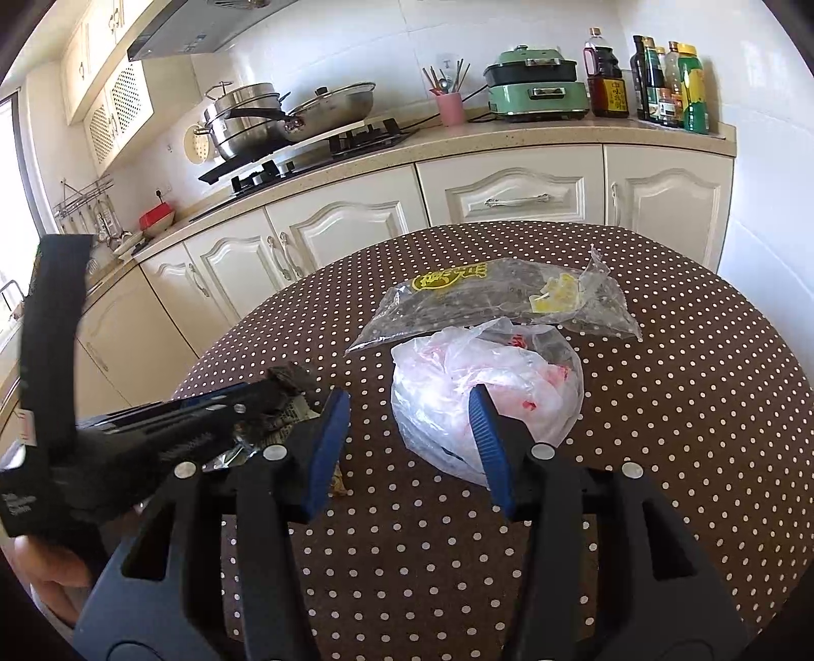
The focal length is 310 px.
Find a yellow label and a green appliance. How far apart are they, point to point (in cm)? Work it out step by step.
Yellow label: at (445, 278), depth ≈ 22.1 cm
Green appliance: at (532, 86), depth ≈ 53.5 cm
Gap in the image plane ≈ 55.5 cm
Depth gap = 53.5 - 22.1 = 31.4 cm
Distance = √(gap in the image plane² + depth gap²) = √(55.5² + 31.4²) = 63.8 cm
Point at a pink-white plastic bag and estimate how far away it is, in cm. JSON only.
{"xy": [529, 370], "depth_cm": 12.7}
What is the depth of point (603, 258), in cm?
25.2
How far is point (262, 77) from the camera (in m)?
0.944
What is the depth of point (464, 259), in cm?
31.0
